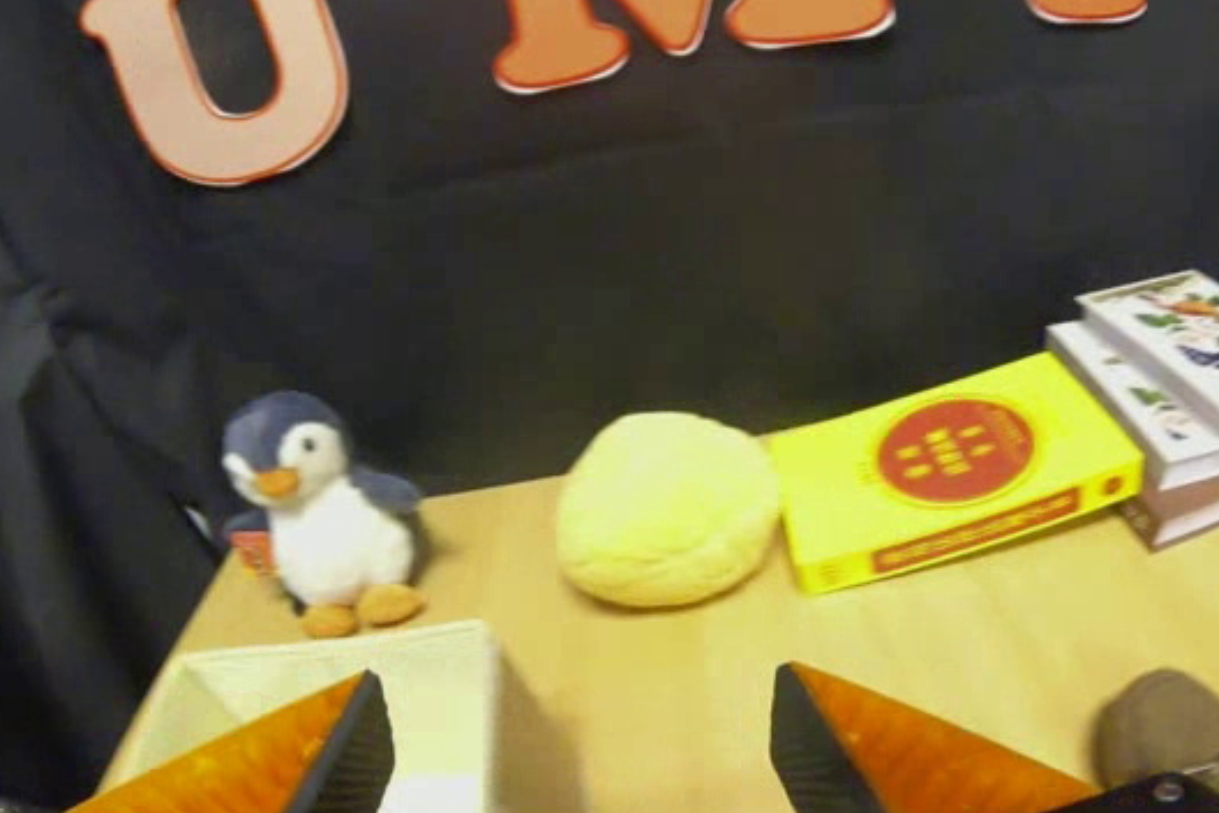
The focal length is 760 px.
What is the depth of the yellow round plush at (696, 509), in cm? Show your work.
Actual size: about 15.4 cm
Opposite edges: (557, 509), (779, 509)
Size in the image = 779 - 557 = 222 px
Distance = focal length * actual size / size in the image = 760 * 15.4 / 222 = 52.7 cm
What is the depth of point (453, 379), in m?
0.81
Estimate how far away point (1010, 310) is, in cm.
70.3
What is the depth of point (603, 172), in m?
0.68
